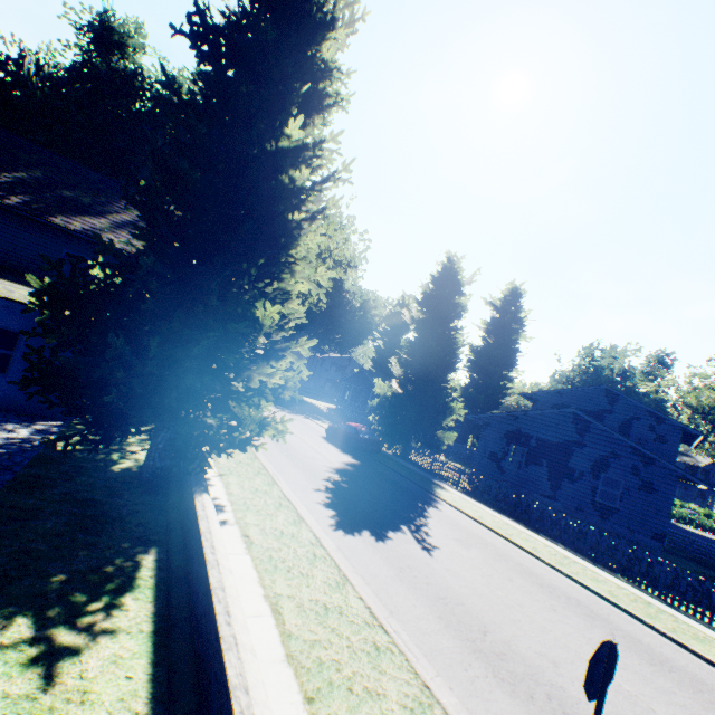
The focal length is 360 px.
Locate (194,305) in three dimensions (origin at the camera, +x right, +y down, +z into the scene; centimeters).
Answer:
(-381, -122, 838)

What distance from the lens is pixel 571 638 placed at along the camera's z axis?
8000mm

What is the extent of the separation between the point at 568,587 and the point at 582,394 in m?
23.2

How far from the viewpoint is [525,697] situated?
18.8 ft

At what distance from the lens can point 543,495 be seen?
2155cm

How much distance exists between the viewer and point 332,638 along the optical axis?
5.57 meters

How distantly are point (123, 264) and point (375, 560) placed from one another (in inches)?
379

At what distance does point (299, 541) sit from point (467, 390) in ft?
151

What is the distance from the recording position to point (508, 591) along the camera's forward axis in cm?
943

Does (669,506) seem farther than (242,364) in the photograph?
Yes

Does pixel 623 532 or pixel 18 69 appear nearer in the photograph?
pixel 623 532

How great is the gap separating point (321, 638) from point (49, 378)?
24.1ft

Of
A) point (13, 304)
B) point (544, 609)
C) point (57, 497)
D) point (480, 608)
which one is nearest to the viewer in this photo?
point (57, 497)

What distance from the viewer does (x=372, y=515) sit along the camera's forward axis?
12.1 metres

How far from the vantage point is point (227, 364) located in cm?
921

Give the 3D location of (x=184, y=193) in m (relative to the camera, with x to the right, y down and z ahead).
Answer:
(-3.84, -3.64, 7.96)

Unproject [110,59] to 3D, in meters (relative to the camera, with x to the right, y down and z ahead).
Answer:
(-19.85, -23.88, 28.67)

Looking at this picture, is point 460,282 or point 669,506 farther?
point 460,282

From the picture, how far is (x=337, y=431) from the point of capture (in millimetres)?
24719

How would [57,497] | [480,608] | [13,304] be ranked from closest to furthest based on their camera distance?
[57,497] → [480,608] → [13,304]

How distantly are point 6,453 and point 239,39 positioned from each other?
1268 centimetres

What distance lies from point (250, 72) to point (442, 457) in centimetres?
3353

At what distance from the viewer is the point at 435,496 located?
17766 mm
